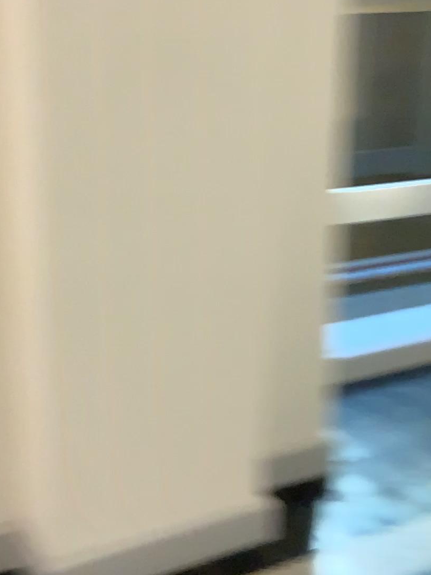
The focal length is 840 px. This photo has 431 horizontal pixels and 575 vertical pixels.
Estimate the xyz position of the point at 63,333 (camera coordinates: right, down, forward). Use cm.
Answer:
(-39, 12, 215)

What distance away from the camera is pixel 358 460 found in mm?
3107

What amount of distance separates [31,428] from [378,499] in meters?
1.24

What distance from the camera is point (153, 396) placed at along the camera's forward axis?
2349mm

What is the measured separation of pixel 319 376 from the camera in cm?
317

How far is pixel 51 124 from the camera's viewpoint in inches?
78.3

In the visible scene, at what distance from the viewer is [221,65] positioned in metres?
2.19

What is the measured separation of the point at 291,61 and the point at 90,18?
84 centimetres

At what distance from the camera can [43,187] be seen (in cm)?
202

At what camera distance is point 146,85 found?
210cm

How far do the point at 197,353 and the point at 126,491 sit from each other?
430 millimetres

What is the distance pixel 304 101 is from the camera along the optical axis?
2.70 meters

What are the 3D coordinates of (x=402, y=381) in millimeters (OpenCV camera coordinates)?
(826, 411, 3808)

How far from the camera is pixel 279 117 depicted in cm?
263

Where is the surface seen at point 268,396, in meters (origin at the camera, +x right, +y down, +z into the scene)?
(0.18, 0.36, 2.85)

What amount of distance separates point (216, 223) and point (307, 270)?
2.21ft

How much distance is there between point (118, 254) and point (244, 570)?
1002 mm
